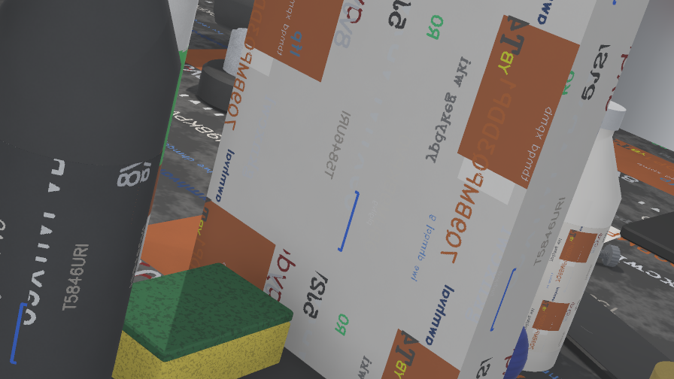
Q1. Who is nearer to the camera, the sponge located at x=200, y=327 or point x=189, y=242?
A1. the sponge located at x=200, y=327

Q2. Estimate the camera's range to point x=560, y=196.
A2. 496 millimetres

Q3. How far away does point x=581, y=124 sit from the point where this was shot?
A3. 477 millimetres

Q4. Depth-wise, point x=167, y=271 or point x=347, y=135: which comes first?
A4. point x=347, y=135

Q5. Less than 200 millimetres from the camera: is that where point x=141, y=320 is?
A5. no

